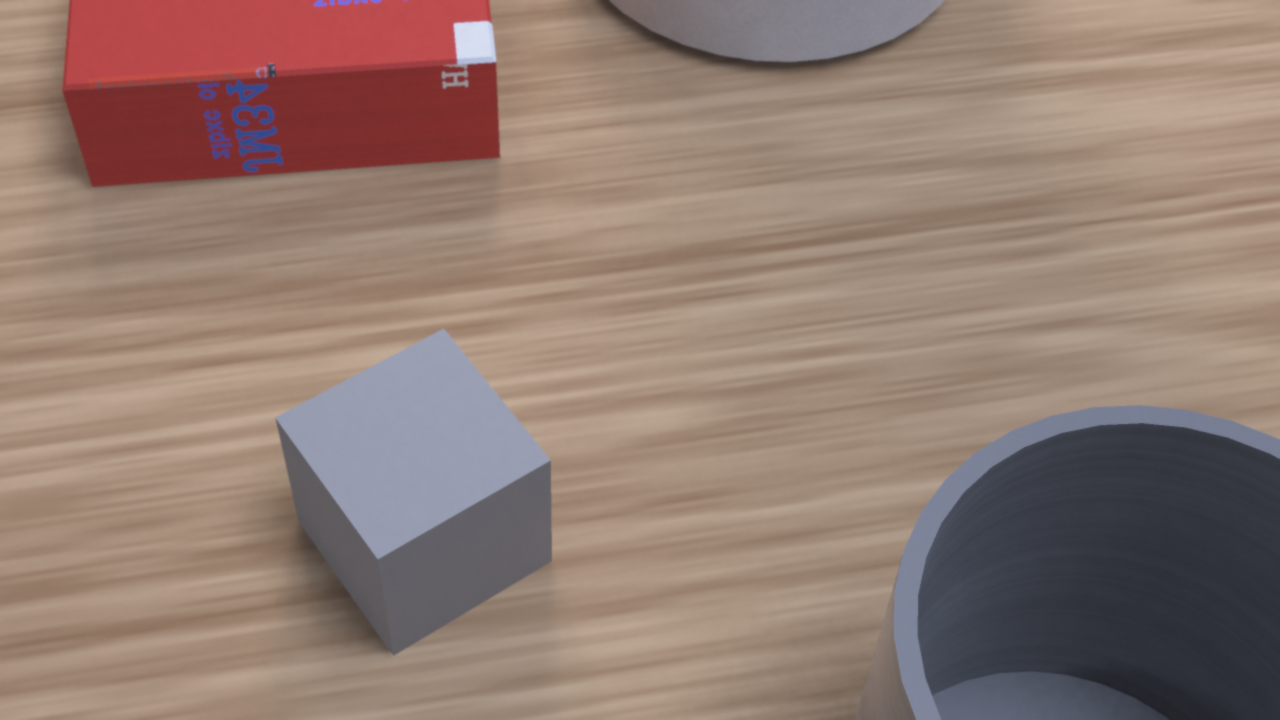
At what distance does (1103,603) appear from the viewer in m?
0.29

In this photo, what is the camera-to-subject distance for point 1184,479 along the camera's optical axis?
0.26 meters

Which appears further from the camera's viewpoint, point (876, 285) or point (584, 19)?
point (584, 19)

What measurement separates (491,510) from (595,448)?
45 millimetres

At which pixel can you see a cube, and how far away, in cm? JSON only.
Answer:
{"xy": [419, 489], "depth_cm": 29.8}

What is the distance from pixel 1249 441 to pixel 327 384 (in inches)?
6.77

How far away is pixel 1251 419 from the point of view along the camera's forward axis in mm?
351

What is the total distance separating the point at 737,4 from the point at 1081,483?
158mm

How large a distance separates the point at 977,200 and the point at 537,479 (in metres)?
0.13

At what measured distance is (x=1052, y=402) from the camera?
13.86 inches

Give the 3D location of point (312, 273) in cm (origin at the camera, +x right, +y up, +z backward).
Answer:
(-6.5, 1.7, -36.5)

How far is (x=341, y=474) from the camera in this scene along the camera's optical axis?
299 mm

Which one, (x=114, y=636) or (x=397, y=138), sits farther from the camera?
(x=397, y=138)

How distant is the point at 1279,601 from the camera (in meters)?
0.27

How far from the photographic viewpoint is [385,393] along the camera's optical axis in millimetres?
308

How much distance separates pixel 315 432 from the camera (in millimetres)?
303

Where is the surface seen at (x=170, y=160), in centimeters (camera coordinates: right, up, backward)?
(-9.4, 4.0, -37.2)
